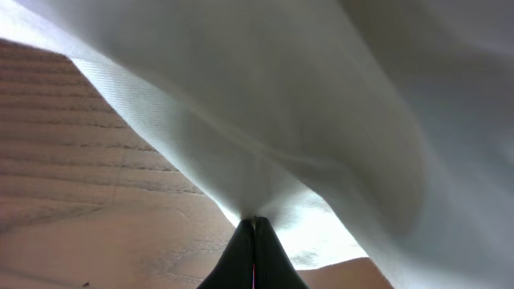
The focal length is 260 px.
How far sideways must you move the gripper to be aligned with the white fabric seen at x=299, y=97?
Right by 1.4cm
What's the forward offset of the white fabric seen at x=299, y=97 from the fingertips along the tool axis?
0.8cm
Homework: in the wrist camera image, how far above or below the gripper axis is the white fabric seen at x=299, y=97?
Up by 5.0cm
